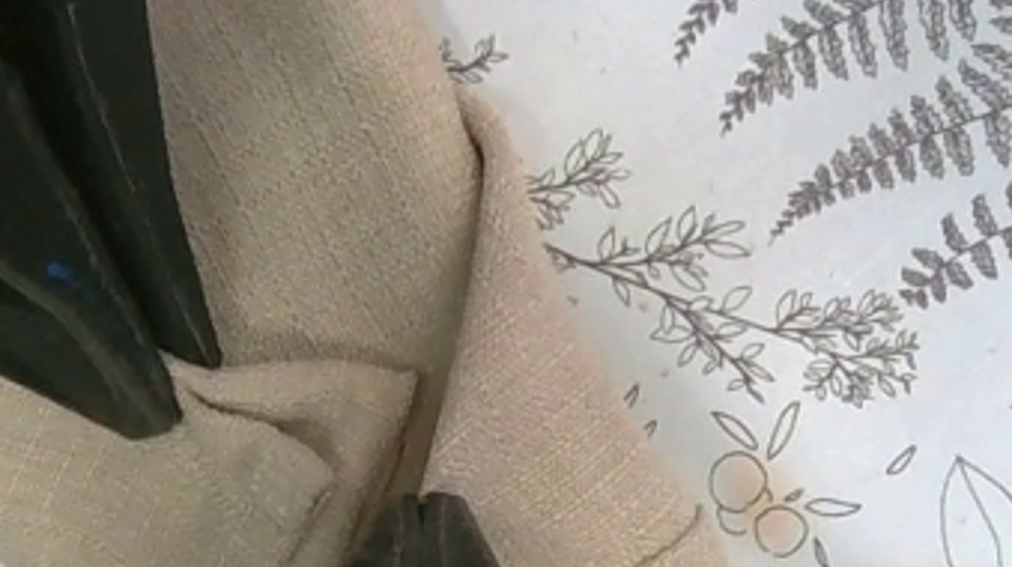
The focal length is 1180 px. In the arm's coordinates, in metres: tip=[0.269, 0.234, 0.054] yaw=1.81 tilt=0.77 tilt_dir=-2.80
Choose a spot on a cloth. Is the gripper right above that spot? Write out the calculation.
Cloth: at (395, 329)
Spot straight below the gripper: (452, 463)
Offset right in the picture ~ -0.007 m
Offset up in the picture ~ 0.023 m
Picture right, in the arm's axes = (cos(yaw), sin(yaw)) = (cos(1.81), sin(1.81)) = (-0.237, 0.972)
Picture up, in the arm's axes = (-sin(yaw), cos(yaw)) = (-0.972, -0.237)
Move = offset right * picture right + offset up * picture up = -0.007 * (-0.237, 0.972) + 0.023 * (-0.972, -0.237) = (-0.021, -0.012) m
Target = tip + move = (0.269, 0.234) + (-0.021, -0.012) = (0.248, 0.222) m
Length of the move = sqrt((-0.021)**2 + (-0.012)**2) = 0.024 m
Lined up (within 0.02 m)? 0.024 >= 0.02, so no
